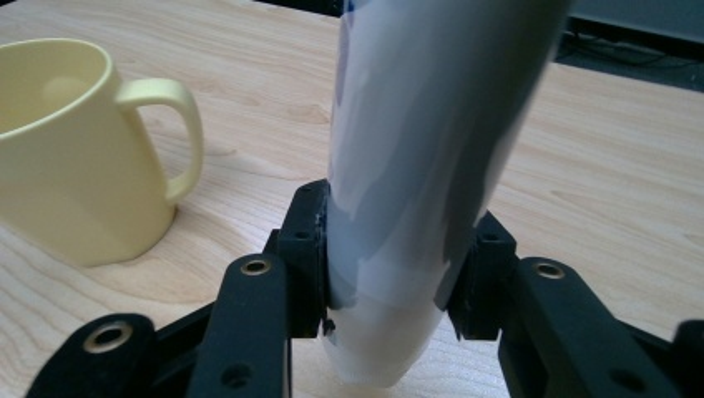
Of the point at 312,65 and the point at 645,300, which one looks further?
the point at 312,65

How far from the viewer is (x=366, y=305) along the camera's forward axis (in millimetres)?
76

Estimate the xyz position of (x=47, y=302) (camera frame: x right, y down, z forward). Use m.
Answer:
(-0.169, 0.058, 0.199)

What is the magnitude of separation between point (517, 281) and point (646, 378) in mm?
26

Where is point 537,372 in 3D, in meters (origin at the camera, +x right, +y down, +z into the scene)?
(0.034, 0.032, 0.065)

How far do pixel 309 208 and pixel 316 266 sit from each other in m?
0.017

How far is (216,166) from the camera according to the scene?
0.867ft

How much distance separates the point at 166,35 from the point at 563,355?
0.470 m

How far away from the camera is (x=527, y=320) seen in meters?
0.065

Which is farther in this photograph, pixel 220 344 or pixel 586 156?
pixel 586 156

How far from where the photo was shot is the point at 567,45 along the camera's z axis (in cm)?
162.2

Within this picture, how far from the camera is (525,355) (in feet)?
0.226

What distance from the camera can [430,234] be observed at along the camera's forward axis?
6.3 centimetres

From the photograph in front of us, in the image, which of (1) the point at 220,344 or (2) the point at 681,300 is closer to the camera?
(1) the point at 220,344

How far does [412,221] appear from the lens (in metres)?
0.061

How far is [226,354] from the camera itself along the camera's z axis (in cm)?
5.1

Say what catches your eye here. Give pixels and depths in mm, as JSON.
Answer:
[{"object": "tube", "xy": [424, 166], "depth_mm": 54}, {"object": "mug", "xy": [75, 156], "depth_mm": 153}]

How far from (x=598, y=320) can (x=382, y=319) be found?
0.039 meters
